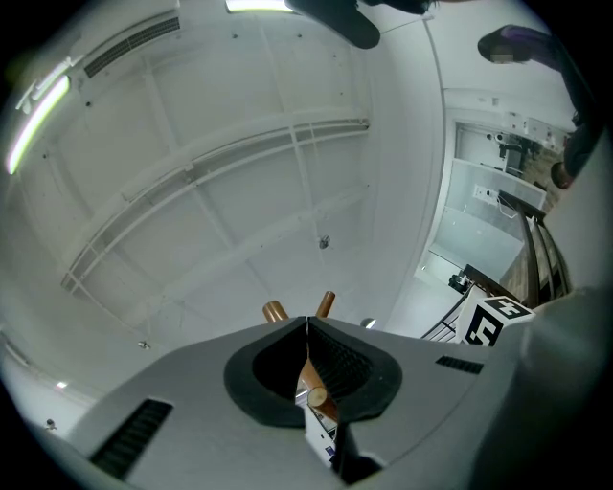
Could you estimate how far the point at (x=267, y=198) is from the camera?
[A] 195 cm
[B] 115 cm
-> [A] 195 cm
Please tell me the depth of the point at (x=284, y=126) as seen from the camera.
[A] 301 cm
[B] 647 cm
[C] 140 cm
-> [C] 140 cm
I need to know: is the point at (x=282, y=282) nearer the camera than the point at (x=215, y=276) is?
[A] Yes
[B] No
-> [B] No
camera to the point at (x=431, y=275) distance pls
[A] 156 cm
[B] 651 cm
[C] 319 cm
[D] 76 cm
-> [C] 319 cm
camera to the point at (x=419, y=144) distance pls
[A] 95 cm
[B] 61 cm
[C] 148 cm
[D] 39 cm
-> [C] 148 cm
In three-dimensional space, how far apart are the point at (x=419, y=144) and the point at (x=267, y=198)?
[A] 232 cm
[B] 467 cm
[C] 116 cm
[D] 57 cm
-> [A] 232 cm
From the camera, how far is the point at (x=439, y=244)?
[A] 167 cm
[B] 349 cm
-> [B] 349 cm
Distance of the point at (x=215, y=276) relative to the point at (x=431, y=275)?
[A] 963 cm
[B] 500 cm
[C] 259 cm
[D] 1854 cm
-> [B] 500 cm
